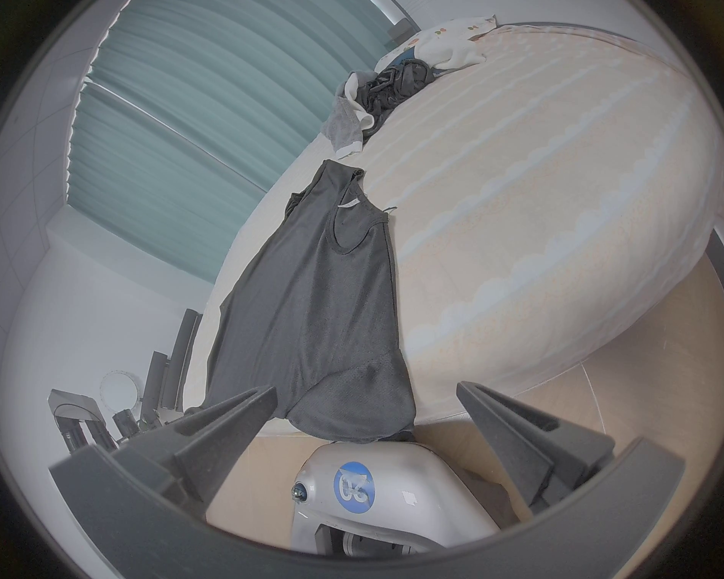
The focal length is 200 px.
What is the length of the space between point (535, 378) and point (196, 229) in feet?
8.691

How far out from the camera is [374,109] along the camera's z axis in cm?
37.6

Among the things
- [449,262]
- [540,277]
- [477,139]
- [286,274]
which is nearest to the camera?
[540,277]

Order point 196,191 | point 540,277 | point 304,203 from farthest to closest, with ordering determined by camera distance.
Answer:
point 196,191, point 304,203, point 540,277

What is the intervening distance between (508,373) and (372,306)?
0.113m

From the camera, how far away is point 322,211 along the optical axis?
1.104 ft

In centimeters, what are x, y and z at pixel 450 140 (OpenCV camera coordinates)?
(11.1, -18.8, 20.0)

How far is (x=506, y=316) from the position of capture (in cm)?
10.6

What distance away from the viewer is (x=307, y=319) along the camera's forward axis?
224 millimetres

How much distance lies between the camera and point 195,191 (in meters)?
1.435

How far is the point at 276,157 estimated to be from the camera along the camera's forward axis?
141.4 cm

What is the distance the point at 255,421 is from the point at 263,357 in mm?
243

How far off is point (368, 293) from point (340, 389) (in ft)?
0.286

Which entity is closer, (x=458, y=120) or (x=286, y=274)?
(x=458, y=120)

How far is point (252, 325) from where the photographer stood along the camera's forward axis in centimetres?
36.3

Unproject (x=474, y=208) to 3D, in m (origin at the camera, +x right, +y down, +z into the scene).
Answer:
(0.093, -0.067, 0.143)

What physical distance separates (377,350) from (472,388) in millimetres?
77

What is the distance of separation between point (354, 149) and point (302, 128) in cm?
139.3

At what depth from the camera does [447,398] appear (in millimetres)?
130

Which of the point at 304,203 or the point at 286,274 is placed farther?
the point at 304,203

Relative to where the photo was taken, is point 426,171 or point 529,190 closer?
point 529,190

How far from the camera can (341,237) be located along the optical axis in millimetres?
252

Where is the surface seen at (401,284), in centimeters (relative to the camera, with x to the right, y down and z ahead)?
(3.3, -0.4, 16.4)
